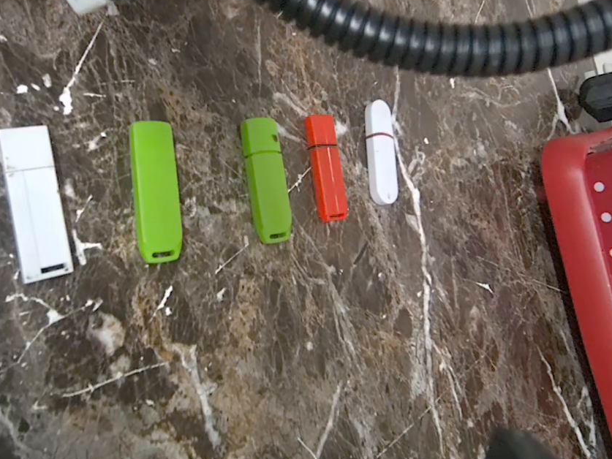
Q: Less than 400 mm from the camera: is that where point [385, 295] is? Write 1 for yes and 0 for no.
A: 1
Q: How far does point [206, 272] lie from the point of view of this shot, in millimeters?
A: 228
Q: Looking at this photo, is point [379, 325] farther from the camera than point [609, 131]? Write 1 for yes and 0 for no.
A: 0
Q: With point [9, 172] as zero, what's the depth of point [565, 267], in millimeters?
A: 217
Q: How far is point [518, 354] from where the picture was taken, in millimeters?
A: 368
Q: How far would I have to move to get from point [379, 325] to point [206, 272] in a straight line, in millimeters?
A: 112
